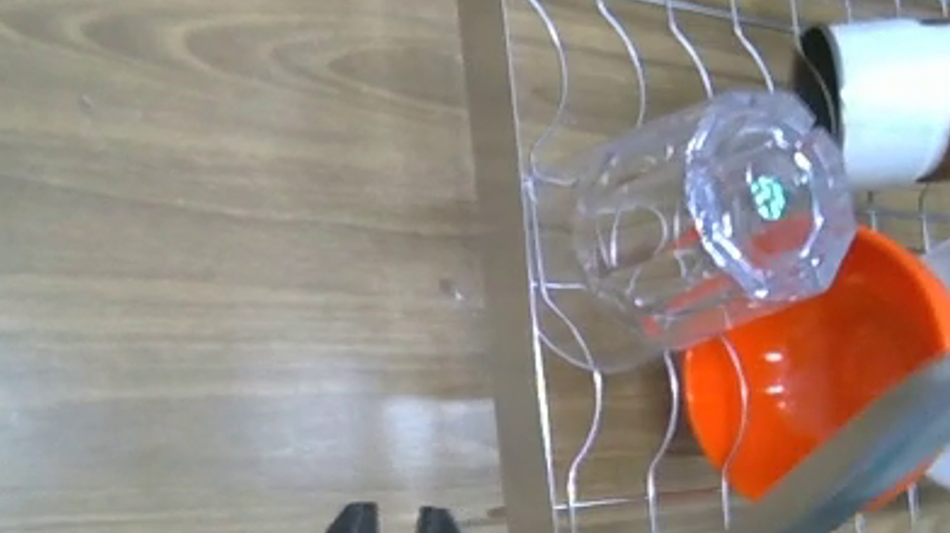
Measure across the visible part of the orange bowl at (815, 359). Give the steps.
Physical size: about 10.9 cm
Edge pixels: (700, 442), (927, 268)
Apparent size = sqrt((927 - 700)^2 + (442 - 268)^2) = 286 px
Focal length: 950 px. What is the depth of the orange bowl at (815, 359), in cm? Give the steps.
Depth = focal length * physical size / apparent size = 950 * 10.9 / 286 = 36.2 cm
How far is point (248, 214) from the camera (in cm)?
35.3
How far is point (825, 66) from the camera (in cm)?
41.3
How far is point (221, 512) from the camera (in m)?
0.337
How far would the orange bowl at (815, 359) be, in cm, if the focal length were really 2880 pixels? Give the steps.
Depth = focal length * physical size / apparent size = 2880 * 10.9 / 286 = 109.8 cm
